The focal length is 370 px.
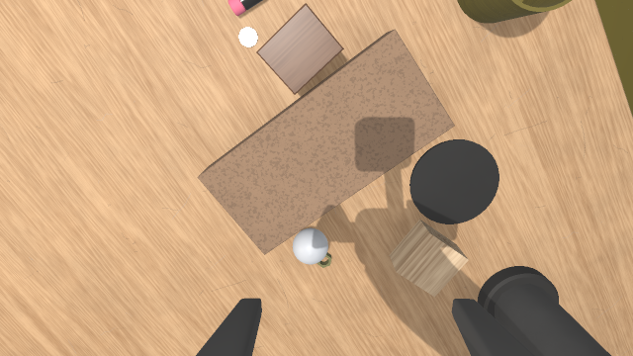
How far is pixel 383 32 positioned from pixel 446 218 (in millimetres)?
214

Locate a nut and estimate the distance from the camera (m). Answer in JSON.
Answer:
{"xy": [326, 262], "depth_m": 0.441}

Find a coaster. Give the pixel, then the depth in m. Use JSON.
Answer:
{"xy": [454, 181], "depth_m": 0.414}

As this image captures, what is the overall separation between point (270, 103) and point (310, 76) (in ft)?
0.24

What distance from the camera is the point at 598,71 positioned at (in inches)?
15.18

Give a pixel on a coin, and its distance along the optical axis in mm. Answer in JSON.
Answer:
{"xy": [248, 37], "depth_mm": 369}

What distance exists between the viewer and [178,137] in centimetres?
39.9

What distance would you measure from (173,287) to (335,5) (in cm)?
36.6

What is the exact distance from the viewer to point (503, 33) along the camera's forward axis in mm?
373

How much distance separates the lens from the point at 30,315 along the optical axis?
0.46m

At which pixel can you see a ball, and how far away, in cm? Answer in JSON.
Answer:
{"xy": [310, 246], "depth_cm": 39.7}

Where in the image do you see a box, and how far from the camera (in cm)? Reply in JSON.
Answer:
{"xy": [328, 143], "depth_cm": 36.1}

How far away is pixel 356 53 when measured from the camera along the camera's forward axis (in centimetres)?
37.7

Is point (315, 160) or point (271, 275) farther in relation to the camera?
point (271, 275)

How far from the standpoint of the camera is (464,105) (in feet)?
1.29

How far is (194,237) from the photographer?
0.43 metres

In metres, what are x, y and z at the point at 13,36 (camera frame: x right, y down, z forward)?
(-0.297, -0.139, 0.367)

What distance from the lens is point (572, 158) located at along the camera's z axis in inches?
16.24

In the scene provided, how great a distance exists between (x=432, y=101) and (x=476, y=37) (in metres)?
0.09

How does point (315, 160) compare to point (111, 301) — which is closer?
point (315, 160)

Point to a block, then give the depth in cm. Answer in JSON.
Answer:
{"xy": [300, 48], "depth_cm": 32.3}

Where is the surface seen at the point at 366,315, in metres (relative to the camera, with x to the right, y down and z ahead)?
(0.062, 0.173, 0.469)

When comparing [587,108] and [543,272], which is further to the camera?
[543,272]
